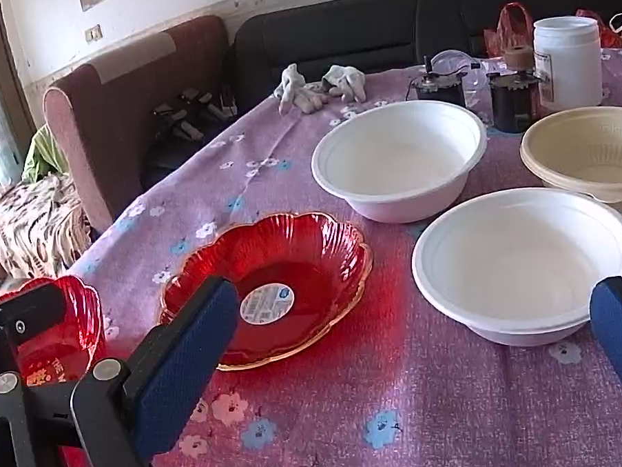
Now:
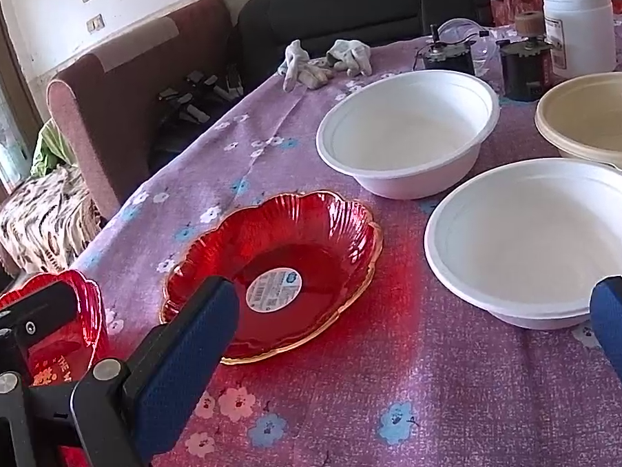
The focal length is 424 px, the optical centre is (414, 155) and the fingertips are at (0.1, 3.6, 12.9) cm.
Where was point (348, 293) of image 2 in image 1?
[339, 309]
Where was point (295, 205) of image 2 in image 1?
[289, 225]
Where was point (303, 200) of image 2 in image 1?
[297, 220]
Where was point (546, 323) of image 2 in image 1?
[525, 339]
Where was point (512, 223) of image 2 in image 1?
[494, 247]
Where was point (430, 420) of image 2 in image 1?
[413, 426]
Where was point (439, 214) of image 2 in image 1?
[426, 238]
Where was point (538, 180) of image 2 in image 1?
[521, 208]
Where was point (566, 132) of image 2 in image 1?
[549, 164]
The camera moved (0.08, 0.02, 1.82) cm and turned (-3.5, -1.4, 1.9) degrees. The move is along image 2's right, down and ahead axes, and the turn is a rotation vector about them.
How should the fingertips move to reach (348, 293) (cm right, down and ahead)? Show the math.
In image 1: (339, 309)
Lens distortion: too large to triangulate
Depth ~ 23.8 cm
Right of the camera ~ -3.9 cm
Down from the camera ~ 8.1 cm
Offset = (right, down, depth) - fingertips = (-3.9, 8.1, 23.8) - (0.1, 3.6, 12.9) = (-4.0, 4.5, 10.9) cm
Between the fingers? no
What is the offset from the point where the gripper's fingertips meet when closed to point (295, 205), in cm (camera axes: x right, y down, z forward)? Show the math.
In image 1: (289, 225)
Lens distortion: small
Corrected for the turn = (289, 225) rotated by (3.5, 1.4, -1.9) degrees = (303, 202)
Disparity in x = 303 - 295 = 8 px, too small to triangulate
Depth ~ 32.9 cm
Right of the camera ~ -9.5 cm
Down from the camera ~ 4.0 cm
Offset = (right, down, depth) - fingertips = (-9.5, 4.0, 32.9) - (0.1, 3.6, 12.9) = (-9.6, 0.4, 20.0) cm
Between the fingers? no
